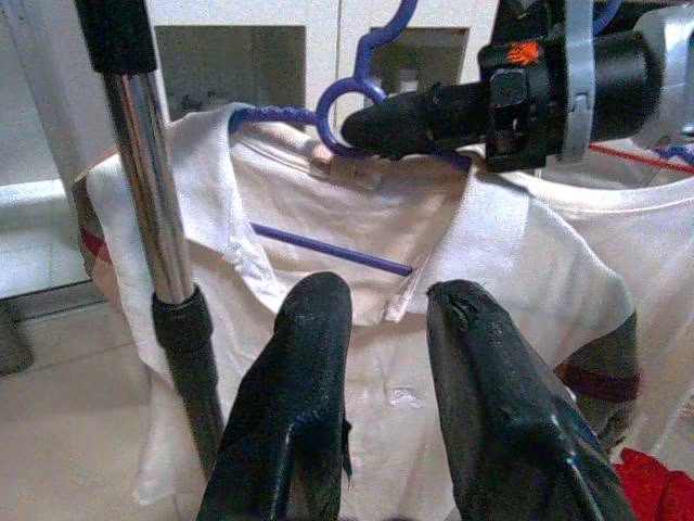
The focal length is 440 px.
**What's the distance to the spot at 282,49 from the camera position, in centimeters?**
78.1 centimeters

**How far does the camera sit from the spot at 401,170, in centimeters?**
26.6 centimeters

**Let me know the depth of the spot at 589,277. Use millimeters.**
263 millimeters

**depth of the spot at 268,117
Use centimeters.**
25.8 centimeters

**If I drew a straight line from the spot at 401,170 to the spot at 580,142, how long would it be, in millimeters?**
99 millimeters

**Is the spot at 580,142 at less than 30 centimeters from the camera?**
Yes

